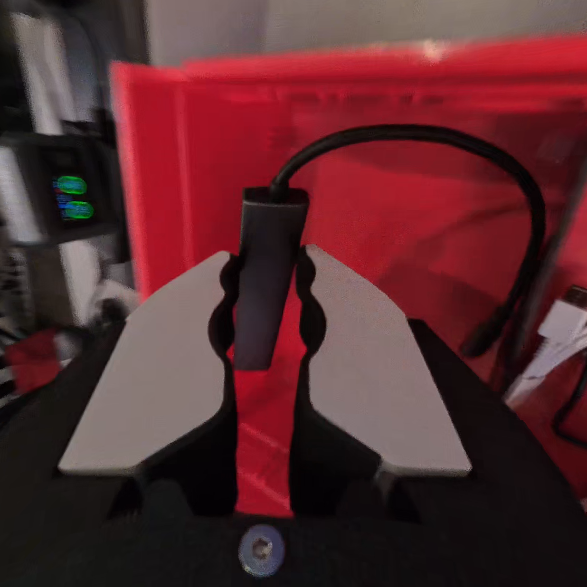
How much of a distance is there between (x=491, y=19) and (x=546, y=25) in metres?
0.020

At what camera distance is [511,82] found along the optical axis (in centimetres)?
9.0

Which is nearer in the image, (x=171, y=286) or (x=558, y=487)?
(x=558, y=487)

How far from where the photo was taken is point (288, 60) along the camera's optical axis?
0.097 m

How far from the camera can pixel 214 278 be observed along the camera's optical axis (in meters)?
0.108

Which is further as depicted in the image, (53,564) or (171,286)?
(171,286)

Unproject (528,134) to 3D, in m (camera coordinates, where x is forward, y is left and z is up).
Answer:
(0.158, -0.093, 0.064)

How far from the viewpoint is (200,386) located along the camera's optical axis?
7.6 cm

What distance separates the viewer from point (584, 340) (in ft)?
0.539

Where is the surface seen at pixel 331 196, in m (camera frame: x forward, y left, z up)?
(0.215, -0.020, 0.055)

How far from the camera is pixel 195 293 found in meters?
0.102

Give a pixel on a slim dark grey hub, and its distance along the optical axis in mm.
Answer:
(264, 301), 141 mm

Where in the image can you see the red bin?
[404,84]

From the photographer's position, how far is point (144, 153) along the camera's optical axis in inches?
5.80

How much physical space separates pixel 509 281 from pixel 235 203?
136 millimetres

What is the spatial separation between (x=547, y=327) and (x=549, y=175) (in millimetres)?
61

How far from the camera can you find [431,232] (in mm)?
192

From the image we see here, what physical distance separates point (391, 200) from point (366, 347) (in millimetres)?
129
